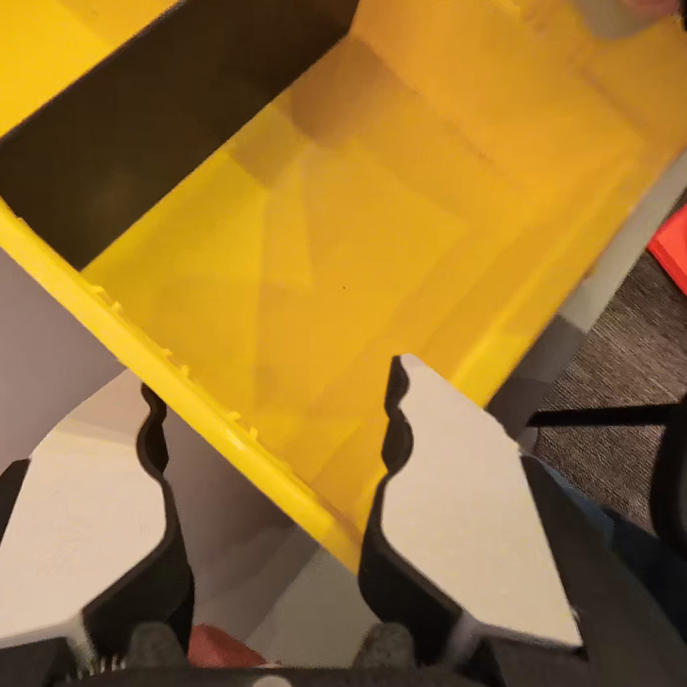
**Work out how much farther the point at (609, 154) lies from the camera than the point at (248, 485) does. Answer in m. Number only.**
0.048

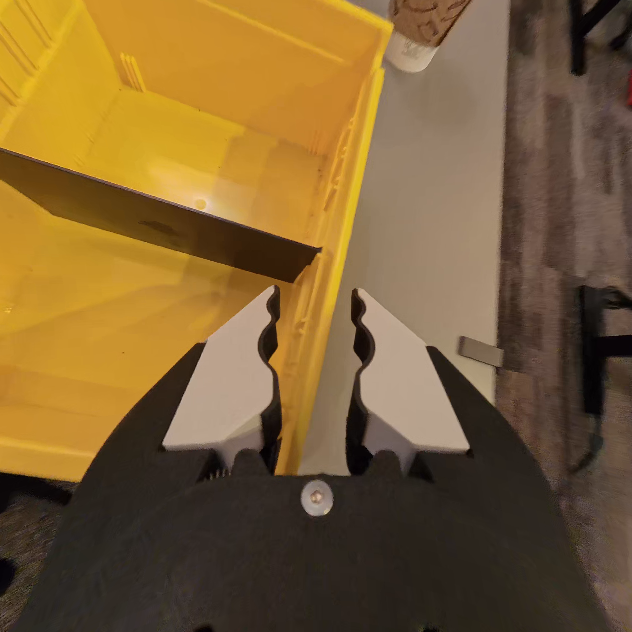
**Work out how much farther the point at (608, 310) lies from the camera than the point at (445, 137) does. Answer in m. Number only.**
0.956

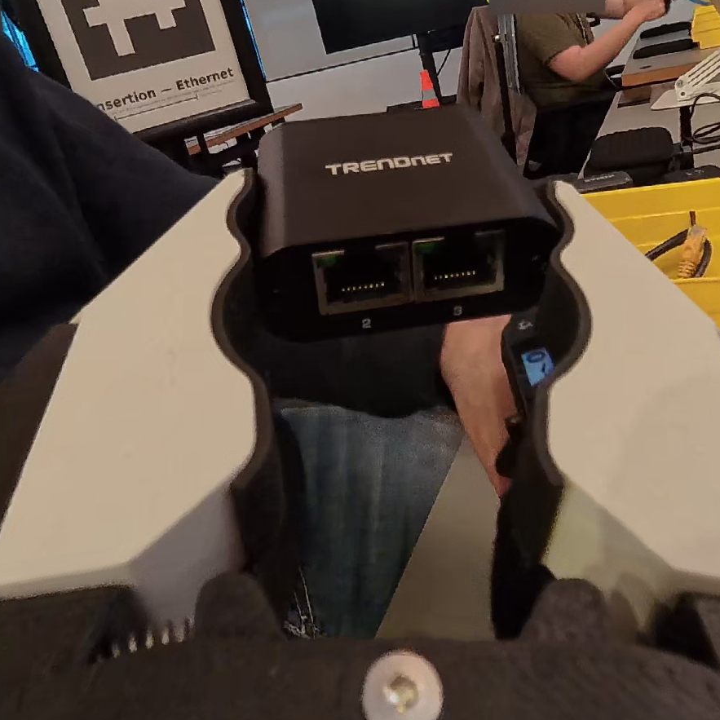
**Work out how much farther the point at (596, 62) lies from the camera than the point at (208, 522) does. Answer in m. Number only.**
1.806

